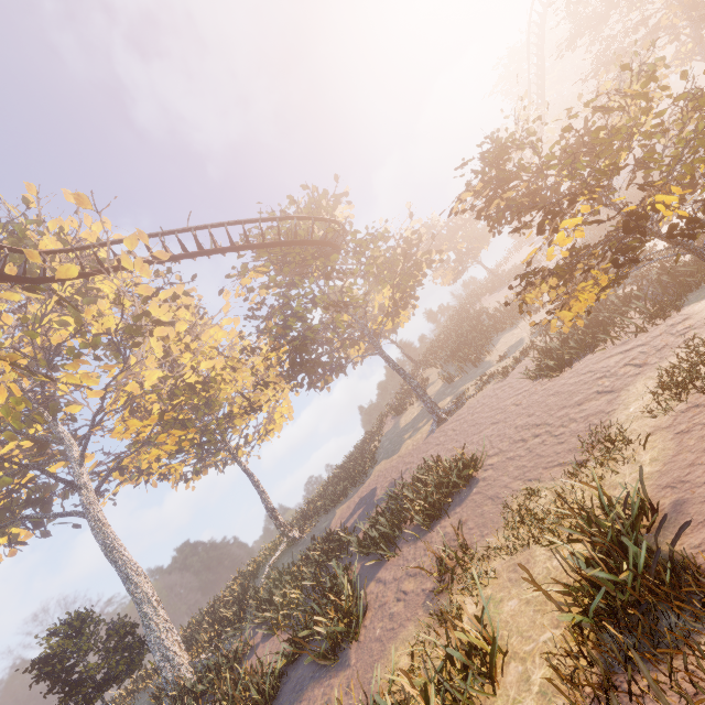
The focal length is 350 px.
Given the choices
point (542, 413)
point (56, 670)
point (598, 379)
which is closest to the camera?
point (598, 379)

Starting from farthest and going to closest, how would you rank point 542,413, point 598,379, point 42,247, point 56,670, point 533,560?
point 42,247 > point 56,670 > point 542,413 > point 598,379 > point 533,560

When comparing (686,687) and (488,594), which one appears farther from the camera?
(488,594)

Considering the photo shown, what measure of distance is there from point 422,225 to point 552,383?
35.5 m

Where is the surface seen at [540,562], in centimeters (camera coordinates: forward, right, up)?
(741, 395, -441)

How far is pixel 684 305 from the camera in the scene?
11.3 meters

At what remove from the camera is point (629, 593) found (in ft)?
15.7

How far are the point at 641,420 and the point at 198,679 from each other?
19.9 m

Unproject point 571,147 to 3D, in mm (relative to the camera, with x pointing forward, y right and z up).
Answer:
(9234, 5728, 5382)

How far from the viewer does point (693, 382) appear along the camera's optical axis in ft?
27.8

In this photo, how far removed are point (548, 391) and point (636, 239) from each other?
8405mm

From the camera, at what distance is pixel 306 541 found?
24.3 m

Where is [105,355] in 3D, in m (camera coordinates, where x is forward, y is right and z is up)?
(29.94, -21.00, -0.23)

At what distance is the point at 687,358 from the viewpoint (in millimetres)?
9117

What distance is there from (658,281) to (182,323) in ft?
95.7

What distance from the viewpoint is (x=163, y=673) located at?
17.0 m

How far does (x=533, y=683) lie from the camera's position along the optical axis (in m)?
5.16

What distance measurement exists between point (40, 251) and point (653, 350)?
1028 inches

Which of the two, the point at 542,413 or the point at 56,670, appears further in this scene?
the point at 56,670

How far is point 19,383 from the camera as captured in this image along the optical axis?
24016 millimetres

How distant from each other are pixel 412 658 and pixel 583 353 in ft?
41.0

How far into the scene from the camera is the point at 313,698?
878 cm

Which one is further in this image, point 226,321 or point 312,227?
point 226,321
